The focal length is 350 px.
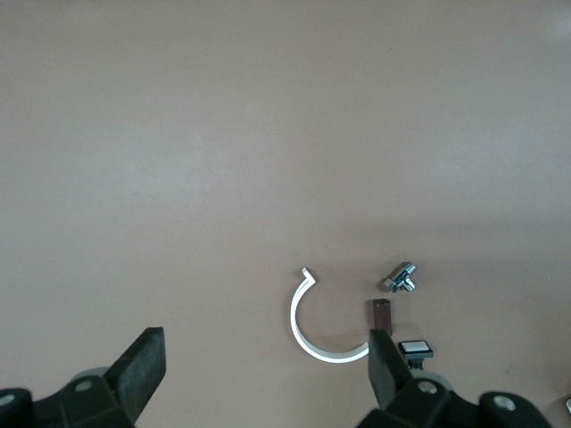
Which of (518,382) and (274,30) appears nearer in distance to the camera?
(274,30)

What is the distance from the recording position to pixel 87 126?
0.592m

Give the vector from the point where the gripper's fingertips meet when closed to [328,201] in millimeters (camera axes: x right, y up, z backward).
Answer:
(80, 90, -434)

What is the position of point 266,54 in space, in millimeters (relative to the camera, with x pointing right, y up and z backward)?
(-37, 276, -582)

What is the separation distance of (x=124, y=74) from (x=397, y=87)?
1.527ft

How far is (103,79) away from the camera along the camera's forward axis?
58.7 cm

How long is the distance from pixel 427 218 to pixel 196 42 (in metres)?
0.496

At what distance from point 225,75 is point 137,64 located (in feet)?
0.494

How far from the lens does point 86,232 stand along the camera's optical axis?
1.984 ft

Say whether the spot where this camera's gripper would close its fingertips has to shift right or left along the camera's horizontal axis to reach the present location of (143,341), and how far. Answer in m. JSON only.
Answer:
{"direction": "left", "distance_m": 0.047}

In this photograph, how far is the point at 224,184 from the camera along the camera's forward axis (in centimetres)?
59.7

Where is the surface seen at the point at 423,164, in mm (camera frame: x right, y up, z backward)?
(232, 92, -592)

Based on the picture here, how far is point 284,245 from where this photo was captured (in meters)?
0.604

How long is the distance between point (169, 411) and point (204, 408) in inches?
2.53

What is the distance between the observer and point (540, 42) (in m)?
0.576

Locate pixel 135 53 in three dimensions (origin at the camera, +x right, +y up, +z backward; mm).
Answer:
(-261, 281, -583)

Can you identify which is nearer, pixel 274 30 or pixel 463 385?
pixel 274 30

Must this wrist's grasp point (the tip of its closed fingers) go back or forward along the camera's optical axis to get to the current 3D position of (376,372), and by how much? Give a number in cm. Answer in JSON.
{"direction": "back", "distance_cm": 2.2}

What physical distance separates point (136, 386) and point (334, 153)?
51.6cm

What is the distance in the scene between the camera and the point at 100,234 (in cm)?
60.5

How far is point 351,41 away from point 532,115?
1.090 ft

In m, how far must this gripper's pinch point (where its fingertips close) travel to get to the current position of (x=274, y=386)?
0.516

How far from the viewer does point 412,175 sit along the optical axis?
1.947 feet

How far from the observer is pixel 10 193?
601mm
